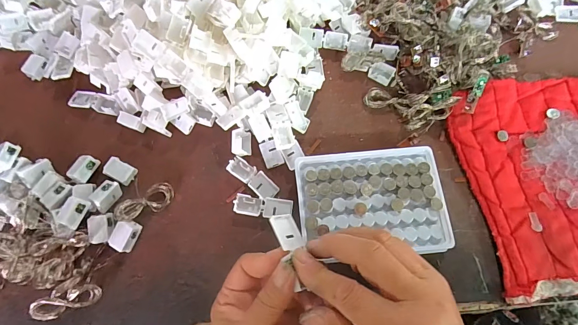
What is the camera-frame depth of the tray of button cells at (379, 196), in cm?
31.1
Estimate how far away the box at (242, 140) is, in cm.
34.0
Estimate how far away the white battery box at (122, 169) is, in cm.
33.1
